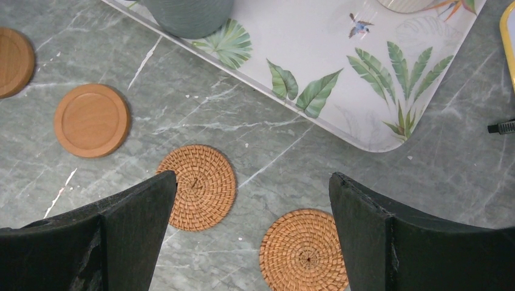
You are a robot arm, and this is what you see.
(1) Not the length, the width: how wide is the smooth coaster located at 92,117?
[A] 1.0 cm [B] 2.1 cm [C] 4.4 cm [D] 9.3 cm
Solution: D
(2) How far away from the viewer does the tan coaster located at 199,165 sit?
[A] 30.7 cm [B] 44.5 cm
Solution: A
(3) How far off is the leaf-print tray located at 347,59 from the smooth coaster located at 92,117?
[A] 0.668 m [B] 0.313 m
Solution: B
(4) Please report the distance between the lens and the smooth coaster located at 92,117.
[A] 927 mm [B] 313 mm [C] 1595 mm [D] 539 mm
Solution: B
